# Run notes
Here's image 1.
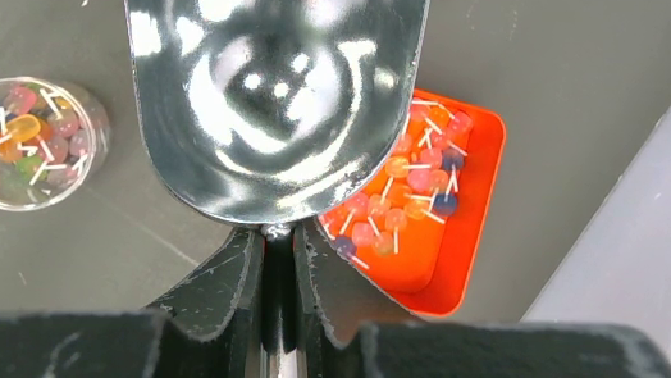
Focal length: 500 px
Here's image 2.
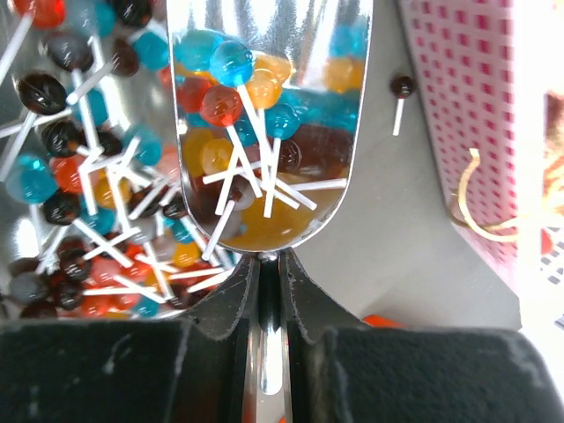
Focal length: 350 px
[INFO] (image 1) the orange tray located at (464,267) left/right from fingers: right 6.0in
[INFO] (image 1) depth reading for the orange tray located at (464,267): 17.5in
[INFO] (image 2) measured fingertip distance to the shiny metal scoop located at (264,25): 3.5in
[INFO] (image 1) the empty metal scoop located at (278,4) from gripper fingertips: 2.5in
